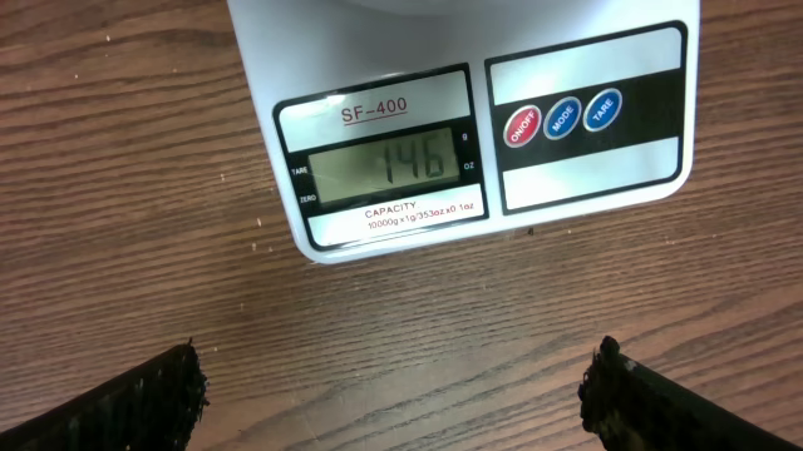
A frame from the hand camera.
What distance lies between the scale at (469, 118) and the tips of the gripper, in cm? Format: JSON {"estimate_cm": 8.9}
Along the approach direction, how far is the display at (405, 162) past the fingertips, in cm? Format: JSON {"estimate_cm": 7.1}
